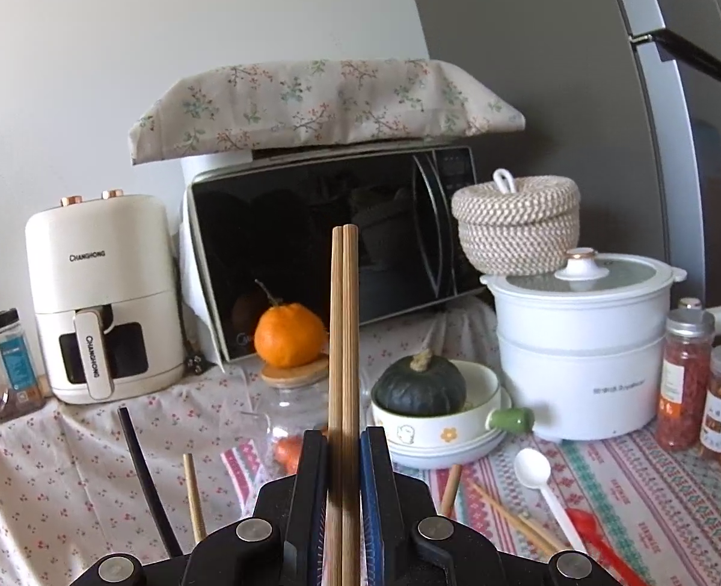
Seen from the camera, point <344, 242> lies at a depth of 0.15 m.
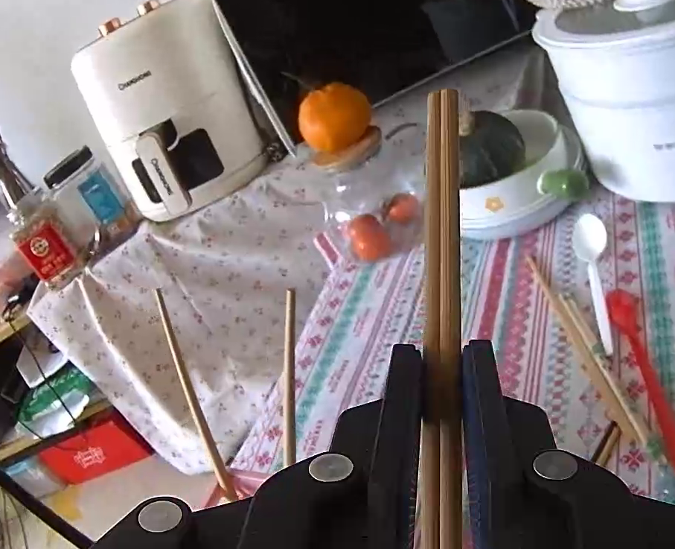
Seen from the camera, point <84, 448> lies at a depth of 1.08 m.
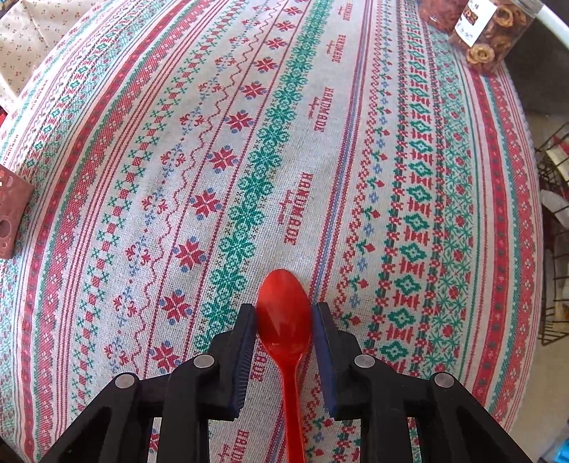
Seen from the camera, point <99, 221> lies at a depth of 0.13 m.
